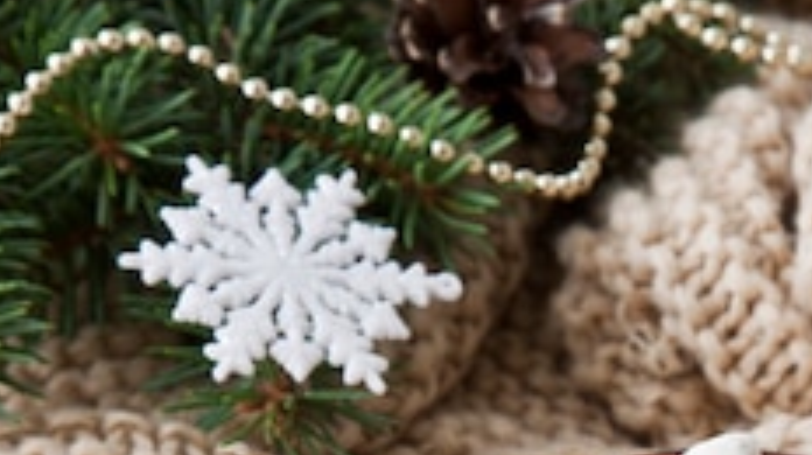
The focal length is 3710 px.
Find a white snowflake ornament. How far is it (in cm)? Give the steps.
Location: (285, 274)
Endpoints: (120, 253), (453, 299)
Size in pixels = √((453 - 120)² + (299 - 253)²) = 336 px
True size ≈ 5.4 cm
Distance from the camera = focal length · true size / size in pixels = 3710 · 5.4 / 336 = 59.6 cm
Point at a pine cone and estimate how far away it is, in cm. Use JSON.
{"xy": [502, 33], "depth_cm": 64.3}
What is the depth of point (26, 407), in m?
0.612
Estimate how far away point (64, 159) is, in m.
0.610
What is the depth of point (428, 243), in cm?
63.2
